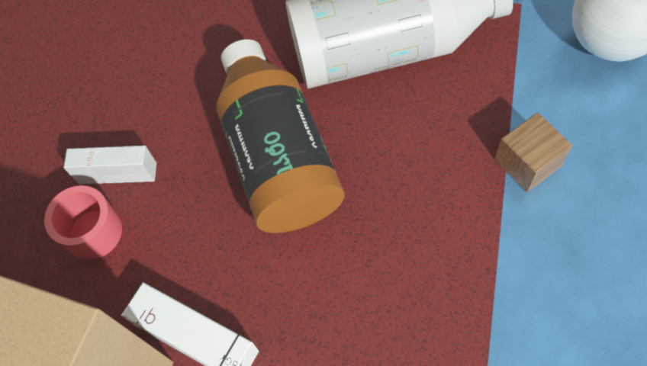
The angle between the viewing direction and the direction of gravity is 25 degrees.
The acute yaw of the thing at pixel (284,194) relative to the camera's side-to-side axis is 70 degrees.
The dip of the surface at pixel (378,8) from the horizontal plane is 15 degrees.
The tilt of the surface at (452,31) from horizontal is 67 degrees.
